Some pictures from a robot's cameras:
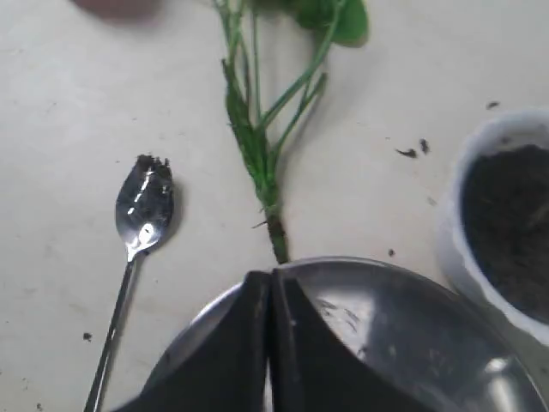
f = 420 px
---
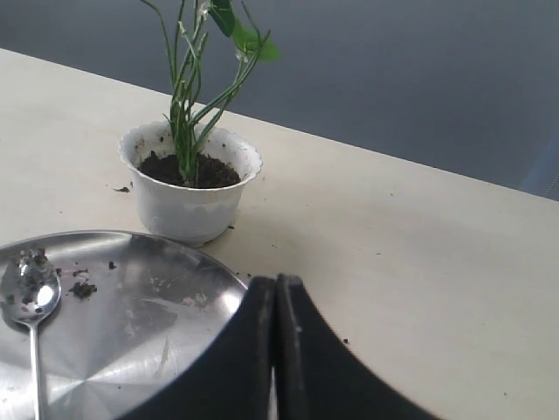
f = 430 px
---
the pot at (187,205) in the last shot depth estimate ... 35.7 centimeters.
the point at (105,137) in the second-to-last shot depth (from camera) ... 31.2 centimeters.
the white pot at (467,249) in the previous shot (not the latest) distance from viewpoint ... 21.5 centimeters.
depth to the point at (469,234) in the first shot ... 24.9 centimeters.
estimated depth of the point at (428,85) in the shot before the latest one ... 33.8 centimeters.
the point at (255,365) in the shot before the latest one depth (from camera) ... 7.2 centimeters.
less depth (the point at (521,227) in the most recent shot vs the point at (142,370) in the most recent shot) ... The point at (142,370) in the most recent shot.
